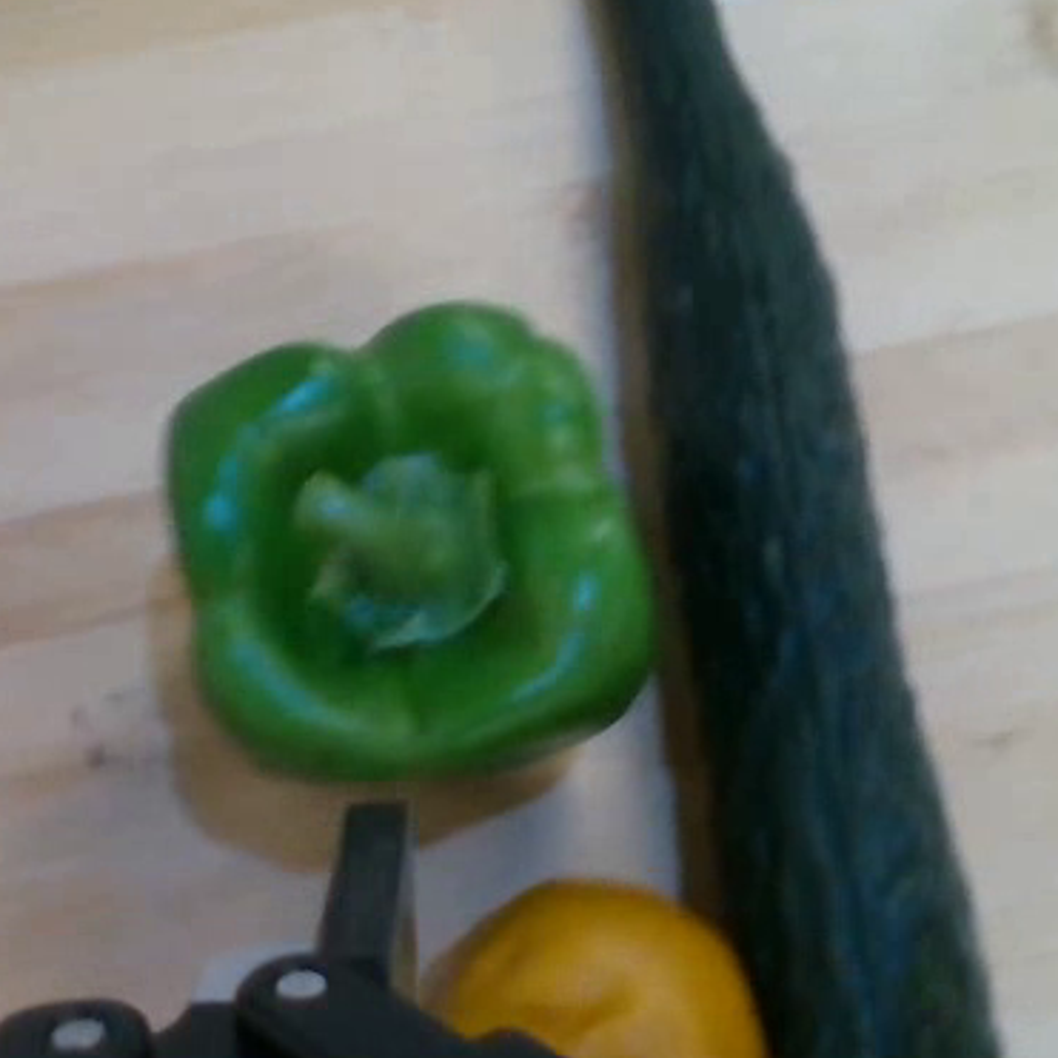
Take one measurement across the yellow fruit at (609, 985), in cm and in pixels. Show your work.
Actual span: about 4.8 cm
Edges: (478, 927), (765, 1055)
Apparent span = sqrt((765 - 478)^2 + (1055 - 927)^2) = 314 px
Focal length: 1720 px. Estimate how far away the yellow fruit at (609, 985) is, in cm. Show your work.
Distance from the camera = focal length * actual span / apparent span = 1720 * 4.8 / 314 = 26.3 cm
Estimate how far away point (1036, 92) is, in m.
0.35
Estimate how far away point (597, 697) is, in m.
0.25
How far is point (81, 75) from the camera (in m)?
0.36
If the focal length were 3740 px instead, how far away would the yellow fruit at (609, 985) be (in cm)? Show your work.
Distance from the camera = focal length * actual span / apparent span = 3740 * 4.8 / 314 = 57.2 cm
